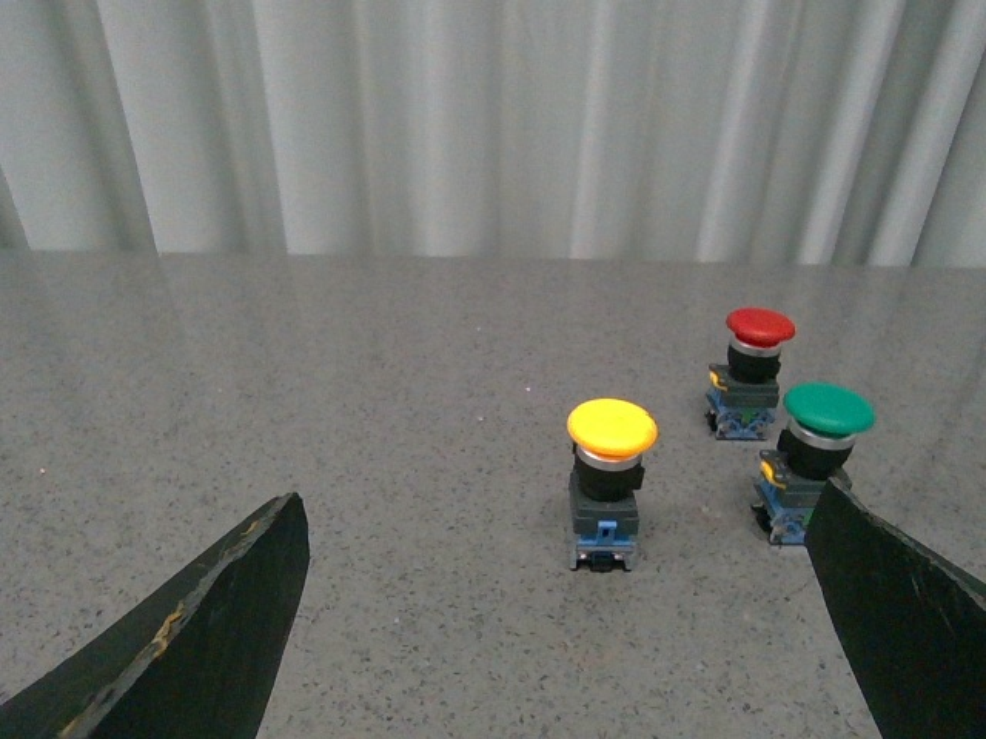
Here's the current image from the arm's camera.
tool tip to the green button at pixel column 826, row 408, distance please
Answer in mm. Answer in JSON.
Answer: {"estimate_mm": 229}
If the gripper moves 200 millimetres in the direction it points, is it still short of the red button at pixel column 758, row 327, or not? Answer in JSON.
Answer: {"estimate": true}
What's the distance between the gripper's fingertips and the yellow button at pixel column 610, row 427 (mm)? Answer in JSON.
Answer: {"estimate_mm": 166}
Would you need to slide right to line up with the red button at pixel column 758, row 327? Answer in JSON.
Answer: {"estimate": true}
